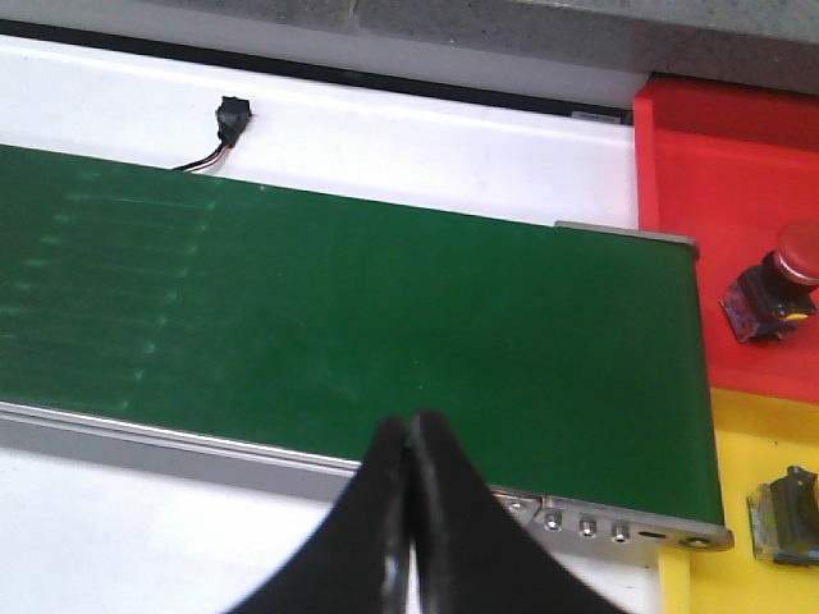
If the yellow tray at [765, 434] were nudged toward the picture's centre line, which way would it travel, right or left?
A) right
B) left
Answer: B) left
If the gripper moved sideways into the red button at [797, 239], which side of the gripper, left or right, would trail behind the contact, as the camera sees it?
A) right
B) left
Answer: B) left
